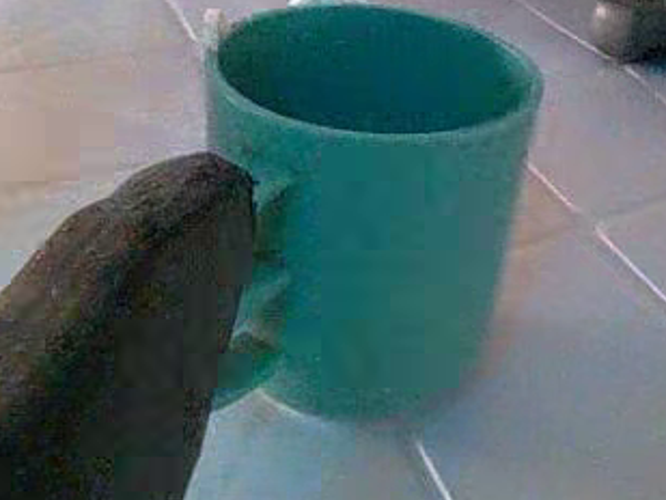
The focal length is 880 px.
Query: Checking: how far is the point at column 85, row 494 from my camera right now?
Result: About 6.9 cm.
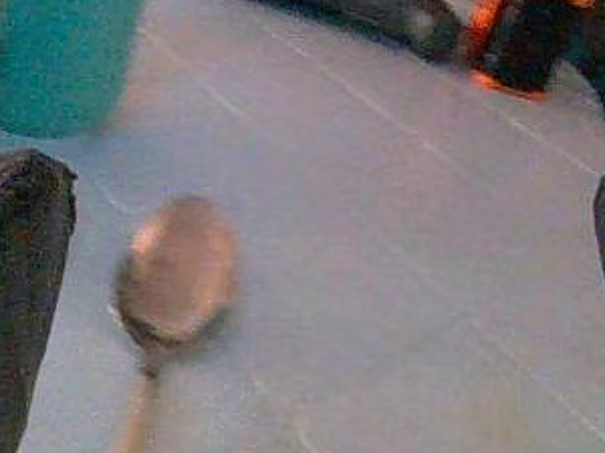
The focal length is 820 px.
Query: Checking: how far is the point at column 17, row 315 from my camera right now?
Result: About 8.1 cm.
